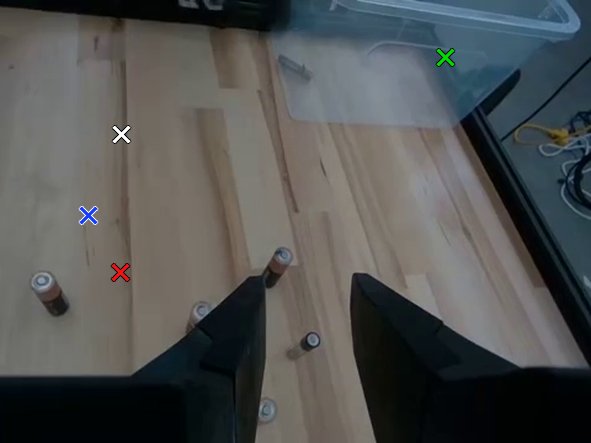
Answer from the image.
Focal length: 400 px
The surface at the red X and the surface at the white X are 13.4 cm apart.
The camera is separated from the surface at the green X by 38.3 cm.
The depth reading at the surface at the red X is 28.8 cm.
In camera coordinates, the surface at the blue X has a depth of 30.2 cm.
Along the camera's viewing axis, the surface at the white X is 34.9 cm out.
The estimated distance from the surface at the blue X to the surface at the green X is 34.5 cm.
